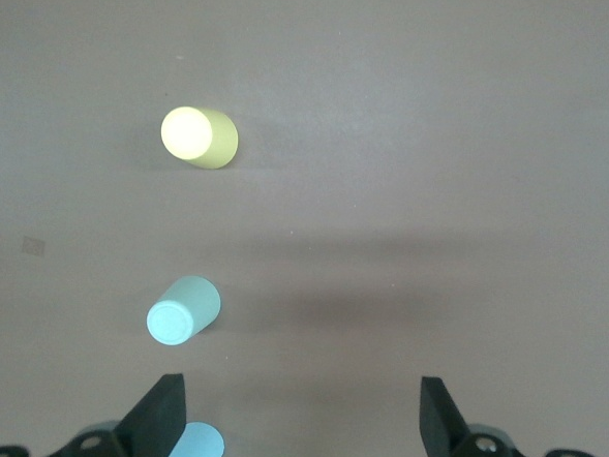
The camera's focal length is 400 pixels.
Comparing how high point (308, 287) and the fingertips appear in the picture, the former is higher.
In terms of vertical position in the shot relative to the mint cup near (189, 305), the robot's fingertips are further down.
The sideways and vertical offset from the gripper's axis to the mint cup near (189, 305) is 6 inches to the left and 2 inches down.
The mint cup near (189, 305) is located 14 inches from the end effector's fingertips.
